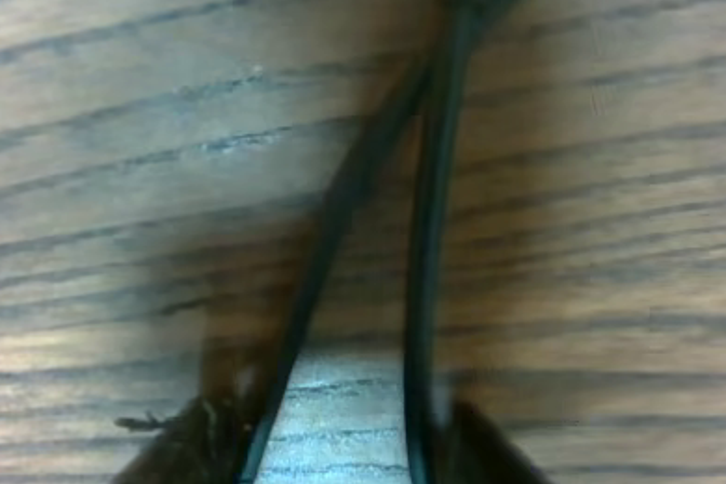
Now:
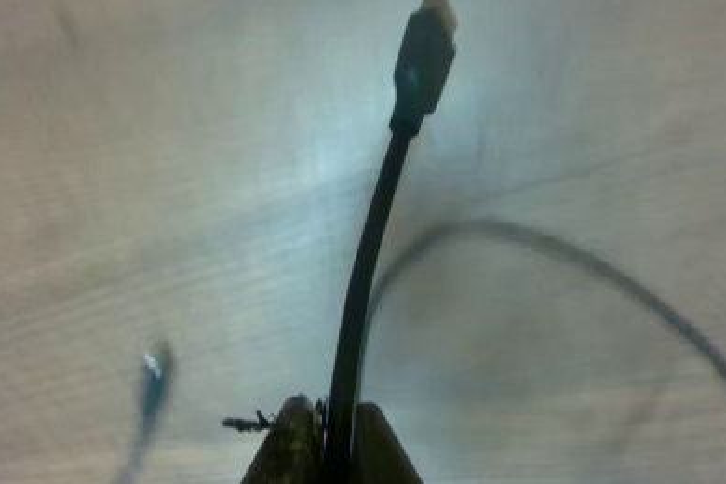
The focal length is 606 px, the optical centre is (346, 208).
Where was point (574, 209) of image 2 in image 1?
out of view
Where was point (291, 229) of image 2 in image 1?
out of view
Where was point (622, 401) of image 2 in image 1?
out of view
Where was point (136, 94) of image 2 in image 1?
out of view
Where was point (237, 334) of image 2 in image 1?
out of view
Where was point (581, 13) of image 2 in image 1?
out of view
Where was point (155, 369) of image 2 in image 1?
out of view
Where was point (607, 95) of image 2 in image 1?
out of view
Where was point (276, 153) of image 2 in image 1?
out of view
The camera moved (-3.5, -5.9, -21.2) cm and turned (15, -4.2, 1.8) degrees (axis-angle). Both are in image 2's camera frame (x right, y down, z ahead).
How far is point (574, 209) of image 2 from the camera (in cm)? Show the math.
Same point in image 1: out of view, so can't triangulate
Estimated depth ~ 28.5 cm
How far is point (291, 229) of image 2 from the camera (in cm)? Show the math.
Same point in image 1: out of view, so can't triangulate
Estimated depth ~ 29.7 cm
